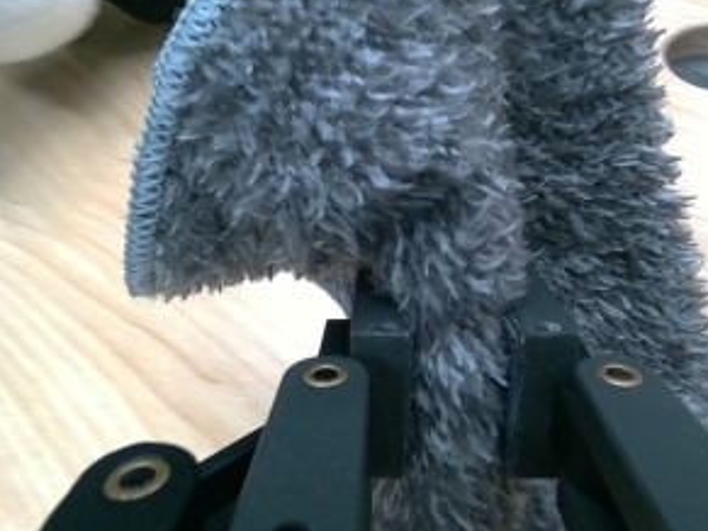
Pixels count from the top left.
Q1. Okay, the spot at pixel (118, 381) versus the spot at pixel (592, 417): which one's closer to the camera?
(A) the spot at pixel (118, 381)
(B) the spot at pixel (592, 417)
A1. (B) the spot at pixel (592, 417)

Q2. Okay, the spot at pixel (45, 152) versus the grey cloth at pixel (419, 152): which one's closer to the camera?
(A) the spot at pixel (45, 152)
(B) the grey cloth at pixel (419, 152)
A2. (B) the grey cloth at pixel (419, 152)

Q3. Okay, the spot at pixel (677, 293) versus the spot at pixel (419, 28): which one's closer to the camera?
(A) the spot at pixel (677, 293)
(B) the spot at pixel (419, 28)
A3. (B) the spot at pixel (419, 28)

